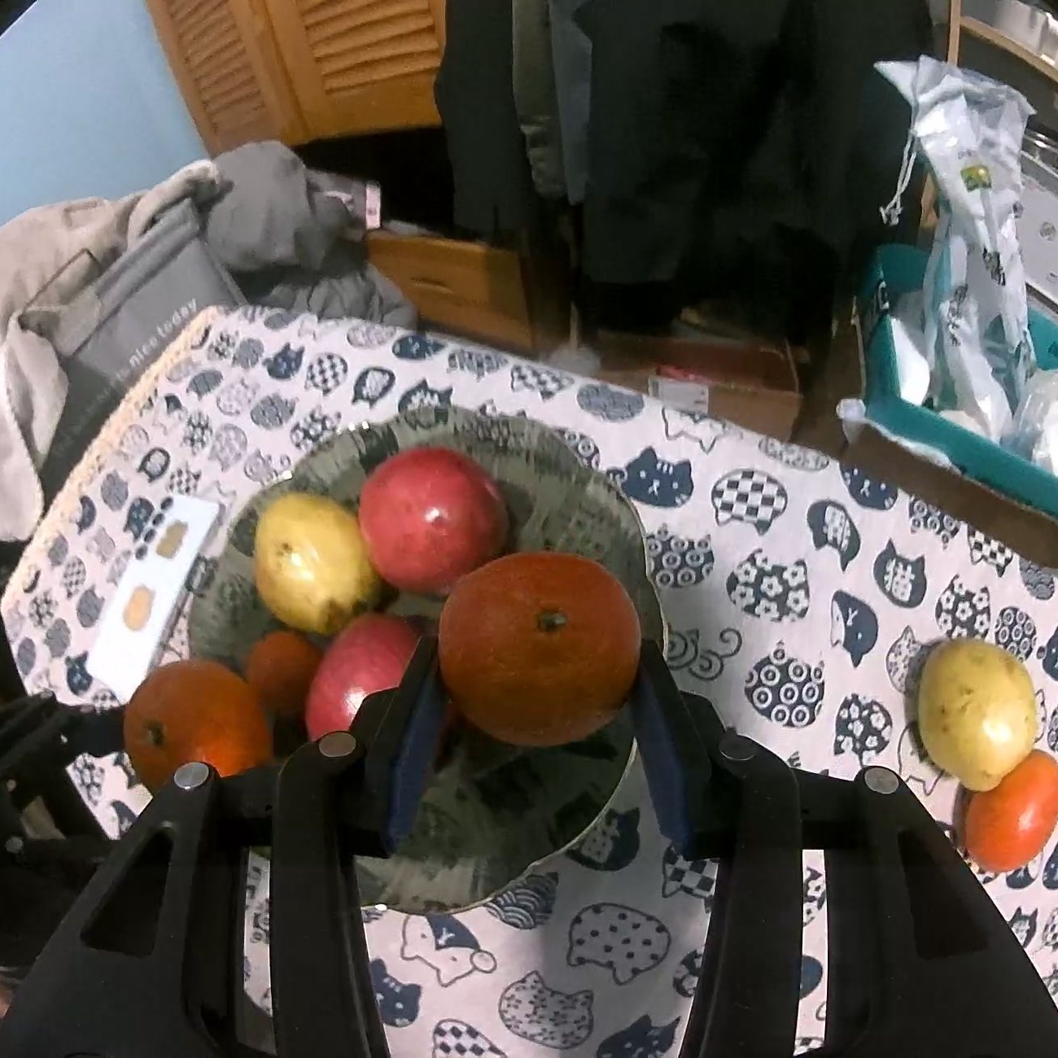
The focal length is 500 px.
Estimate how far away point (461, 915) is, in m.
0.18
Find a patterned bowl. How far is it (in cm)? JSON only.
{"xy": [500, 806], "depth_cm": 20.3}
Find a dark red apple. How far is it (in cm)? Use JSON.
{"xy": [433, 516], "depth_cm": 21.2}
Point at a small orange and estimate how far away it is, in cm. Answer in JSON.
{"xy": [283, 662], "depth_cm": 21.8}
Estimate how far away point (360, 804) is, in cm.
6.5
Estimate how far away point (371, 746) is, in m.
0.08
